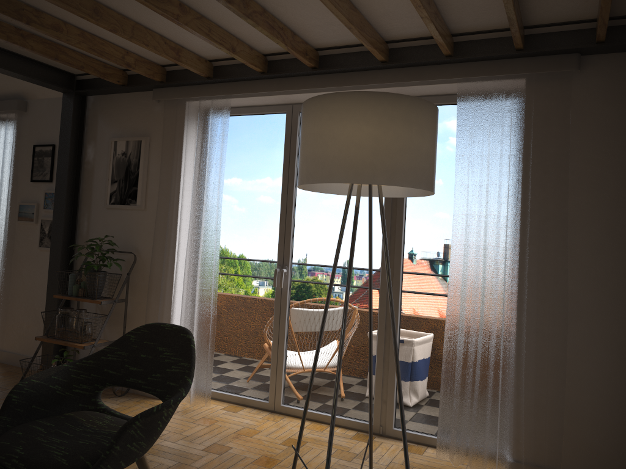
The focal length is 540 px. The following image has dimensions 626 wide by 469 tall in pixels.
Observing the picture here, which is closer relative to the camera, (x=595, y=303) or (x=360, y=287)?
(x=595, y=303)

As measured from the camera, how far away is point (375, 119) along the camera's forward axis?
160 cm

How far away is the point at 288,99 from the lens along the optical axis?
389cm

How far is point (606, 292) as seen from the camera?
2.86 m

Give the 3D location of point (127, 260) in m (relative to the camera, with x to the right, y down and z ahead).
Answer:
(-1.47, 0.39, 4.29)

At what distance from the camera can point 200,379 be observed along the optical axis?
3842mm

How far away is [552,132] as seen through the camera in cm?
301

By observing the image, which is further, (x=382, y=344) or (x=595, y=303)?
(x=382, y=344)

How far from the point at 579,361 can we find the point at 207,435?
222 cm

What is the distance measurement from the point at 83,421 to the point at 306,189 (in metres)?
1.36

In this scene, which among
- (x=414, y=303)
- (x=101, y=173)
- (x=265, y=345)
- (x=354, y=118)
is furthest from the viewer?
(x=101, y=173)

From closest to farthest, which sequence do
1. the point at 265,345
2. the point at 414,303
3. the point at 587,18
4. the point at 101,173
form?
the point at 587,18
the point at 414,303
the point at 265,345
the point at 101,173

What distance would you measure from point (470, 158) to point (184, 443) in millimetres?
2398

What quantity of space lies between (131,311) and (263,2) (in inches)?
103

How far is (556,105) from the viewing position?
2995 mm

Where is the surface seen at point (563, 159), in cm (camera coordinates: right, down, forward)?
(137, -29, 296)

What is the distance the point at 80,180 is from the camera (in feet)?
14.8

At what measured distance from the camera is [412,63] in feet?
10.7

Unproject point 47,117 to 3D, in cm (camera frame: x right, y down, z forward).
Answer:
(-235, -83, 480)

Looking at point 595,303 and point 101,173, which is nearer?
point 595,303

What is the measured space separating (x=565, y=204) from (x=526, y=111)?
22.5 inches

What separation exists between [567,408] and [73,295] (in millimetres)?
3384

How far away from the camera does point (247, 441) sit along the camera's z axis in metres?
3.32
